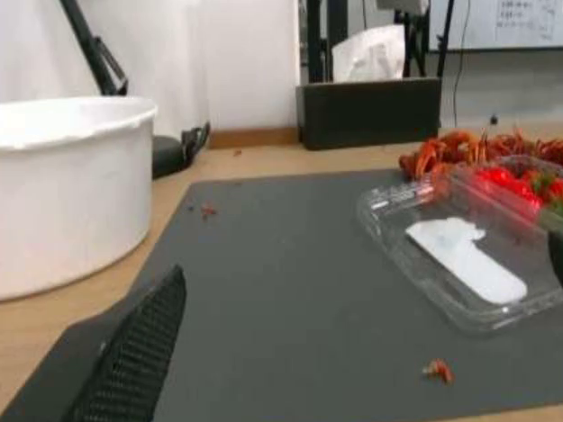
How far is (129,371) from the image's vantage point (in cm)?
9.3

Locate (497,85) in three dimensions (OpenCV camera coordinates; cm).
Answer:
(135.7, -59.1, 263.7)

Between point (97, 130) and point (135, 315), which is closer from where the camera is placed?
point (135, 315)

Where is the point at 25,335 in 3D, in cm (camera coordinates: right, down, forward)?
(-16.8, 6.2, 30.6)

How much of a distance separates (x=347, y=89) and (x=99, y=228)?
1.393ft

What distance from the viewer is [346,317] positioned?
284 millimetres

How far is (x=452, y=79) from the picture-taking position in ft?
8.612

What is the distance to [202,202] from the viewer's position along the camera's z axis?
50.8 cm

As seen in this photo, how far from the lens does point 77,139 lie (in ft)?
1.078

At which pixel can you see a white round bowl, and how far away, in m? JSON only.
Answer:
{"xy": [13, 190], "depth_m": 0.318}

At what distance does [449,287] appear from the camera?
301 mm

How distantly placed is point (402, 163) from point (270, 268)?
0.824 ft

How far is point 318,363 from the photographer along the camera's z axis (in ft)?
0.814

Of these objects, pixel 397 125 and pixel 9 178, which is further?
pixel 397 125

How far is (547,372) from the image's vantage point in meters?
0.220

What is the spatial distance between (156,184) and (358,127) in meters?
0.311

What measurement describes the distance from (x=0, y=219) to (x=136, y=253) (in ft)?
0.357
